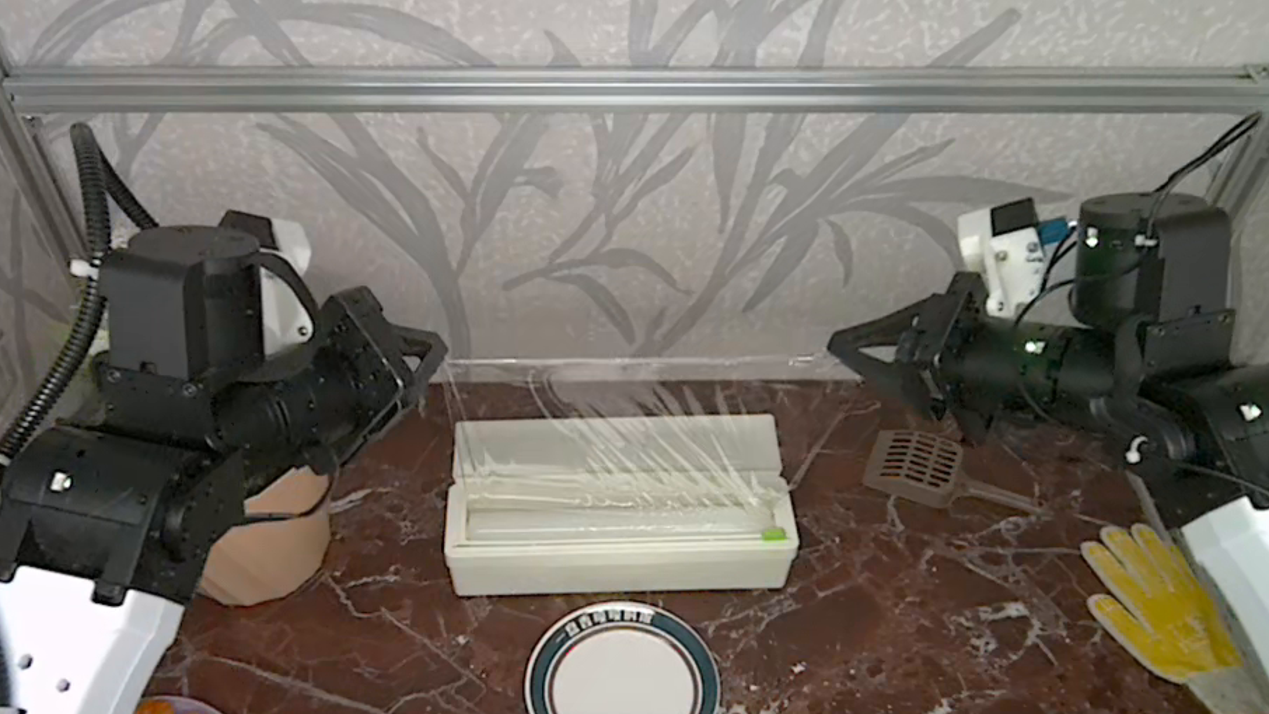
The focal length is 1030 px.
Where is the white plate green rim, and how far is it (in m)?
(623, 688), 0.975 m
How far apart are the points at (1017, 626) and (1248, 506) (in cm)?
60.2
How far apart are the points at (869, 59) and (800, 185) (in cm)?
14.5
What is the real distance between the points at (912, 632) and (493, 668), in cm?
41.6
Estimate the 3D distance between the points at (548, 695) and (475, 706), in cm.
7.0
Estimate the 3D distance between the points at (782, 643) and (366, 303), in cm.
60.6
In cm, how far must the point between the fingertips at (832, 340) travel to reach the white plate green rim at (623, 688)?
43.1
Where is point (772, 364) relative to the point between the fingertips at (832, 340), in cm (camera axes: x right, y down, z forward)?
-4.2, 1.7, -1.2
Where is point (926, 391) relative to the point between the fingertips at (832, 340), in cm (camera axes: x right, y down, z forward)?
3.7, 4.0, -7.7
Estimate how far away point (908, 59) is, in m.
0.97
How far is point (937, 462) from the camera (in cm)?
113.1
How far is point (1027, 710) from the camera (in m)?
0.96
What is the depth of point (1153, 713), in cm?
96.4
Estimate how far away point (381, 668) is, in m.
1.00
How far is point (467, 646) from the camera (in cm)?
101.5
